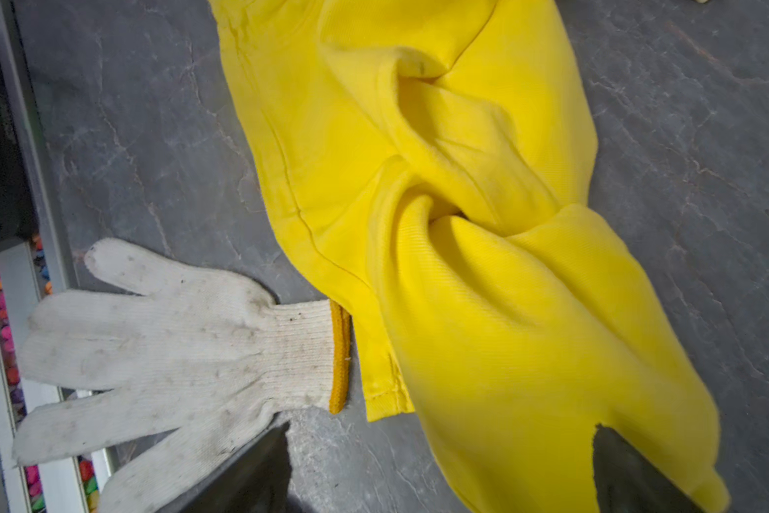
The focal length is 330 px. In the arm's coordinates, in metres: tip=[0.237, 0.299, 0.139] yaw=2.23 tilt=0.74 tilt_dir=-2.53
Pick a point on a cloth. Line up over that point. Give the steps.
Cloth: pixel (557, 314)
Going straight down, the gripper lands at: (430, 422)
Error right in the picture ≈ 0.048 m
Error up in the picture ≈ 0.040 m
Picture right, in the arm's axes = (cos(yaw), sin(yaw)) = (cos(2.23), sin(2.23)) = (-0.612, 0.790)
Picture up, in the arm's axes = (-sin(yaw), cos(yaw)) = (-0.790, -0.612)
Move = error right × picture right + error up × picture up = 0.048 × (-0.612, 0.790) + 0.040 × (-0.790, -0.612) = (-0.061, 0.013) m
Goal = tip + move = (0.237, 0.299) + (-0.061, 0.013) = (0.176, 0.312) m
Distance to move = √((-0.061)² + 0.013²) = 0.062 m
Lined up already (within 0.02 m)? 0.062 ≥ 0.02, so no
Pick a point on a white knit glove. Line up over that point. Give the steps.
White knit glove: pixel (204, 357)
Going straight down, the gripper lands at: (430, 422)
Error right in the picture ≈ -0.146 m
Error up in the picture ≈ 0.026 m
Picture right, in the arm's axes = (cos(yaw), sin(yaw)) = (cos(2.23), sin(2.23)) = (-0.612, 0.790)
Picture up, in the arm's axes = (-sin(yaw), cos(yaw)) = (-0.790, -0.612)
Move = error right × picture right + error up × picture up = -0.146 × (-0.612, 0.790) + 0.026 × (-0.790, -0.612) = (0.069, -0.131) m
Goal = tip + move = (0.237, 0.299) + (0.069, -0.131) = (0.306, 0.168) m
Distance to move = √(0.069² + (-0.131)²) = 0.148 m
Lined up already (within 0.02 m)? 0.148 ≥ 0.02, so no
